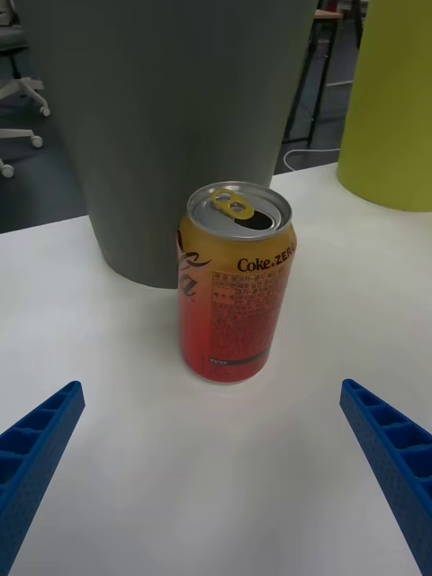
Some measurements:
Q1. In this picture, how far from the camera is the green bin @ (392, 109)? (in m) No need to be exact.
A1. approx. 0.37 metres

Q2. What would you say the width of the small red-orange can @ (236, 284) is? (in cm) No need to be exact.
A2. approx. 6 centimetres

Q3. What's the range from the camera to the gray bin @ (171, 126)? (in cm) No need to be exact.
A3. approx. 21 centimetres

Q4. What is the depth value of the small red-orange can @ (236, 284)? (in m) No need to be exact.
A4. approx. 0.18 metres

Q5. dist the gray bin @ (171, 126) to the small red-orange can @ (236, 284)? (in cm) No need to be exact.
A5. approx. 11 centimetres

